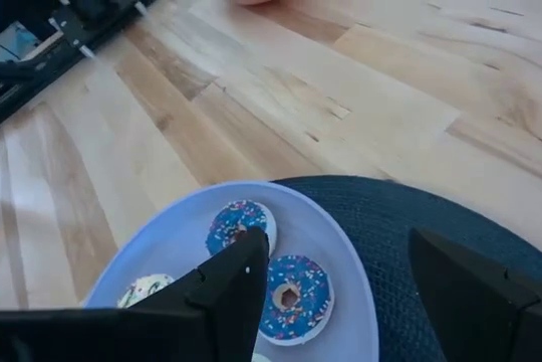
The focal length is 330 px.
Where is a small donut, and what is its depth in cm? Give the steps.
Pixel: (152, 283)
Opposite edges: (118, 301), (167, 275)
Span in the image = √((167 − 118)² + (301 − 275)²) = 55 px
Physical span ≈ 3.5 cm
Depth = focal length × physical span / span in the image = 330 × 3.5 / 55 = 21.0 cm
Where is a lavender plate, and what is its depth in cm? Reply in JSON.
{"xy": [165, 249], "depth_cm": 23.6}
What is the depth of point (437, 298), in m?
0.088
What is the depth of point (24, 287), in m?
0.286
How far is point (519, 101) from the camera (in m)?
0.215
